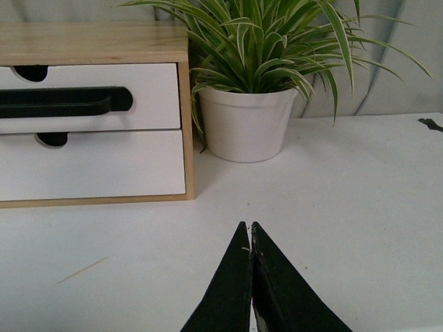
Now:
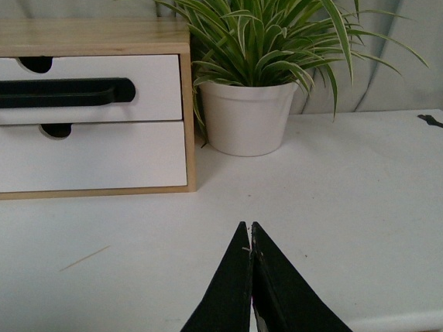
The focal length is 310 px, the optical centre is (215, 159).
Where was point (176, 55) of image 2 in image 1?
[174, 63]
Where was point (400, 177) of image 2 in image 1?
[401, 184]
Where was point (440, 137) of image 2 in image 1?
[441, 142]
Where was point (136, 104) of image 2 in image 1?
[134, 113]
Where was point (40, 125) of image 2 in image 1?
[36, 134]
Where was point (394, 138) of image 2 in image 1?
[395, 144]
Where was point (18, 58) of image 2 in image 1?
[13, 67]
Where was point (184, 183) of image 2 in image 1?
[183, 191]
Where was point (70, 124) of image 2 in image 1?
[67, 133]
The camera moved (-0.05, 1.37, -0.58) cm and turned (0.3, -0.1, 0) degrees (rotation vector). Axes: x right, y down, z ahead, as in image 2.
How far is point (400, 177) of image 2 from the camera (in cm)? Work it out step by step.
Match in image 1: (401, 184)
Lens distortion: small
Corrected for the turn = (401, 184) rotated by (-0.3, 0.1, 0) degrees = (402, 186)
Parallax in y = 186 − 177 = 9 px, too small to triangulate
Depth by eye ≈ 48.8 cm
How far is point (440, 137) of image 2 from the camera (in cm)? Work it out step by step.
Match in image 1: (441, 142)
Lens distortion: small
Corrected for the turn = (441, 142) rotated by (-0.3, 0.1, 0) degrees = (442, 144)
Parallax in y = 144 − 137 = 7 px, too small to triangulate
Depth by eye ≈ 60.6 cm
